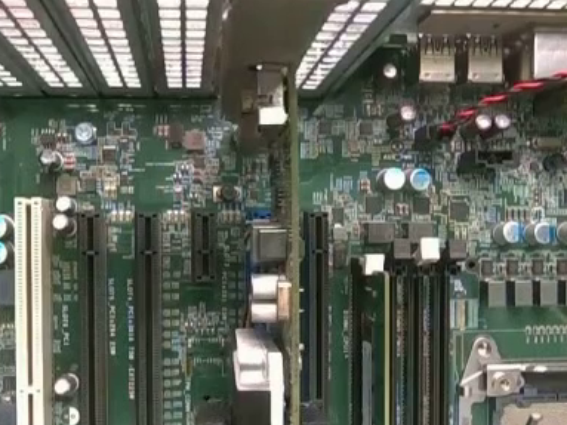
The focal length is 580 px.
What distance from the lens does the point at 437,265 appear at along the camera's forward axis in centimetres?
21.8

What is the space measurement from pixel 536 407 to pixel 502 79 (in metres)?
0.127

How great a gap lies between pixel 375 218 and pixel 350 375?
61 millimetres

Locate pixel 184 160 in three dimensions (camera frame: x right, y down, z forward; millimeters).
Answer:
(-37, -19, 218)

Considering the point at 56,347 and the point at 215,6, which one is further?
the point at 56,347

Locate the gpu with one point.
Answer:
(259, 390)

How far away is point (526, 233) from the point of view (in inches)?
9.29

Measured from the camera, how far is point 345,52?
17.6 cm

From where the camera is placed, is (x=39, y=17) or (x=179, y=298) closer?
(x=39, y=17)

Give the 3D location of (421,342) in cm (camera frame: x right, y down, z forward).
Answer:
(5.2, 5.0, 22.6)

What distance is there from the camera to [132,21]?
143 mm

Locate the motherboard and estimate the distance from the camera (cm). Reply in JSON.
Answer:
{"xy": [128, 168], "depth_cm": 21.5}

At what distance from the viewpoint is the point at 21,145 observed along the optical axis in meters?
0.209

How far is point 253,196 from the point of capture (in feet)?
0.728

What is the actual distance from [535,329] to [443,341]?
39mm

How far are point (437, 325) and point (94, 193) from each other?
139 mm

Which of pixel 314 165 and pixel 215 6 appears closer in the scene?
pixel 215 6

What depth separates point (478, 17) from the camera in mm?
204

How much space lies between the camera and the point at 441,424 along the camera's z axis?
22.7cm
